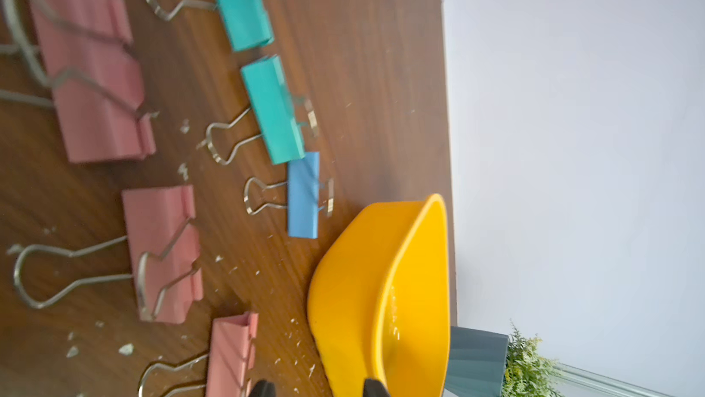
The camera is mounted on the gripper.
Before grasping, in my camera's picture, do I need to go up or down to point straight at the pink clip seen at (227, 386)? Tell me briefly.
Down, toward the pink clip seen at (227, 386).
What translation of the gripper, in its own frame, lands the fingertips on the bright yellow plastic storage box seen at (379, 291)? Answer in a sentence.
Go 3.8 centimeters to the right, 2.5 centimeters down and 7.4 centimeters forward.
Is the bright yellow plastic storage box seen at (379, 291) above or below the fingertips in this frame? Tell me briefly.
The bright yellow plastic storage box seen at (379, 291) appears above the fingertips in the frame.
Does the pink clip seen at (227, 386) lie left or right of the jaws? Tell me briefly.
Left.
